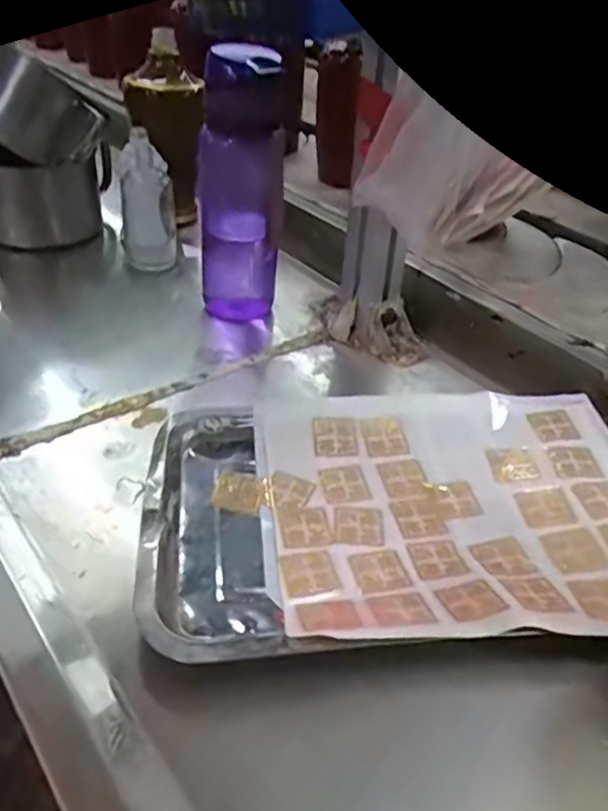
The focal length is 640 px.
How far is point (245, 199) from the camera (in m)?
0.522
